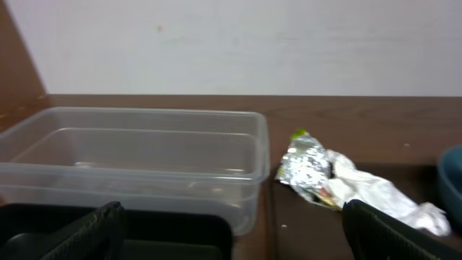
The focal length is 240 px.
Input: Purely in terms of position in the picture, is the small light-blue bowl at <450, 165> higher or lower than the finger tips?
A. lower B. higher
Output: B
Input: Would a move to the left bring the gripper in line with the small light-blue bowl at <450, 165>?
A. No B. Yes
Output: A
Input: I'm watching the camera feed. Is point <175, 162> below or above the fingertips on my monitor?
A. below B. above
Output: B
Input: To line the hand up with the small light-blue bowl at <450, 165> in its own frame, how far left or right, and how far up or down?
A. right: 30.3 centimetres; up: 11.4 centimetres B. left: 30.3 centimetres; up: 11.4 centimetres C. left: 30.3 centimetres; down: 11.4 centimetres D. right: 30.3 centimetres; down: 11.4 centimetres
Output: D
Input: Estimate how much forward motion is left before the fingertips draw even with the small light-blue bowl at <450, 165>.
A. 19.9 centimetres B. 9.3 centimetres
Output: A
